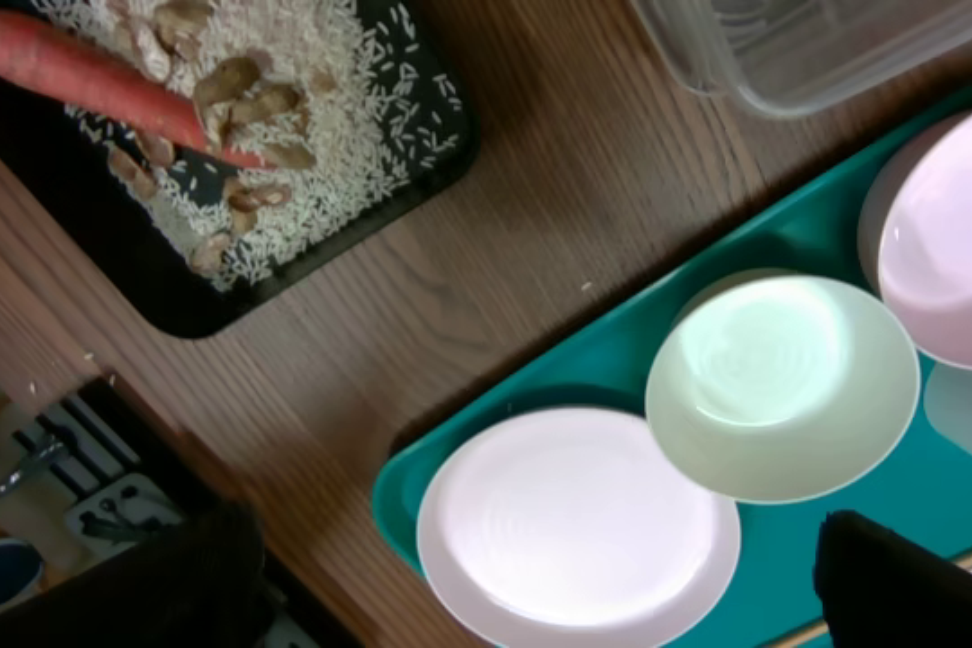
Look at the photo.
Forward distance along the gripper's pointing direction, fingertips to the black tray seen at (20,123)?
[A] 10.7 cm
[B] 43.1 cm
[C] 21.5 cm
C

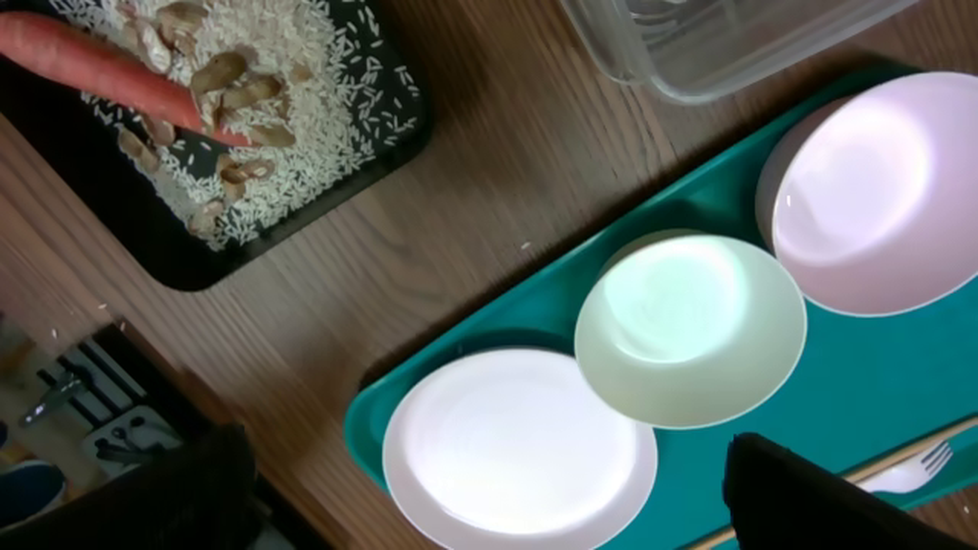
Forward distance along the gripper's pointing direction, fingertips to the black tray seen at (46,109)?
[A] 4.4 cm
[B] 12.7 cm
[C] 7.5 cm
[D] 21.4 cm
D

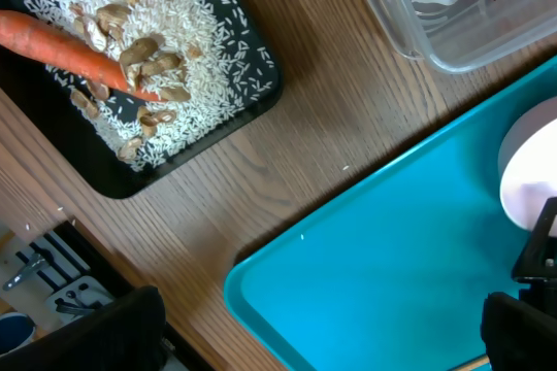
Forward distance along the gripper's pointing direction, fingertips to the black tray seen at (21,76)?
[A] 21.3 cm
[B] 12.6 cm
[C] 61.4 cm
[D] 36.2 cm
A

